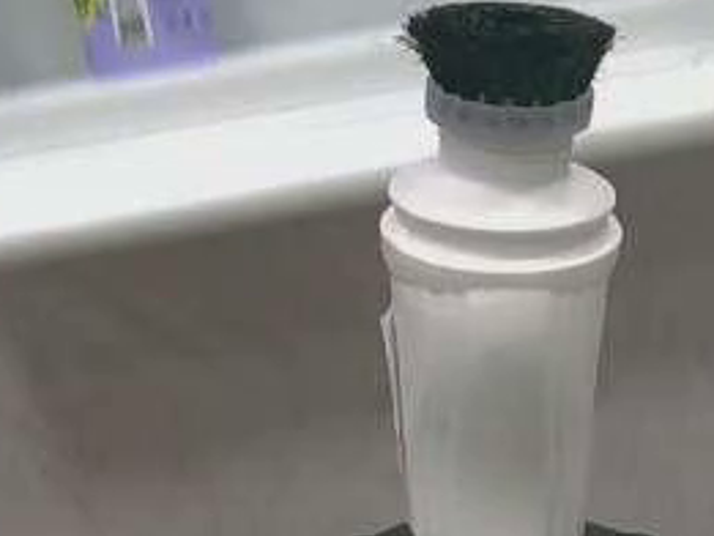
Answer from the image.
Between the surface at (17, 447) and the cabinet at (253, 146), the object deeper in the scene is the surface at (17, 447).
